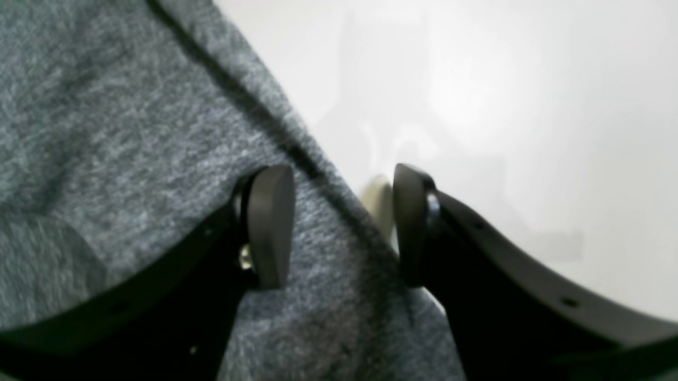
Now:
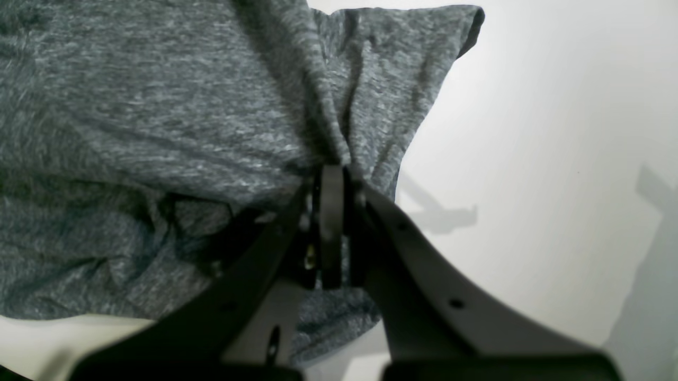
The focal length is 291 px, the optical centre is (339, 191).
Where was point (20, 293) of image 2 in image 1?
out of view
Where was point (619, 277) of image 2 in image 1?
out of view
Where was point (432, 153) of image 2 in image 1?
out of view
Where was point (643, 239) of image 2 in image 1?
out of view
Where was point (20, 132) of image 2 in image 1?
out of view
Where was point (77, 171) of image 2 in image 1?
out of view
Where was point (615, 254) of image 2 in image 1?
out of view
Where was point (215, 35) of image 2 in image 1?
out of view
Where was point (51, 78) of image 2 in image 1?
out of view
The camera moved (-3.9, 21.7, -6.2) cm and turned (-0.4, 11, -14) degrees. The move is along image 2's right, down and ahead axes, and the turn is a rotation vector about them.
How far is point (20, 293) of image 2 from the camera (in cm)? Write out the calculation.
Same point in image 1: out of view, so can't triangulate
Estimated depth ≈ 13.2 cm
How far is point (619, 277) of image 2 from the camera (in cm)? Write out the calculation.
Same point in image 1: out of view, so can't triangulate
Estimated depth ≈ 25.7 cm
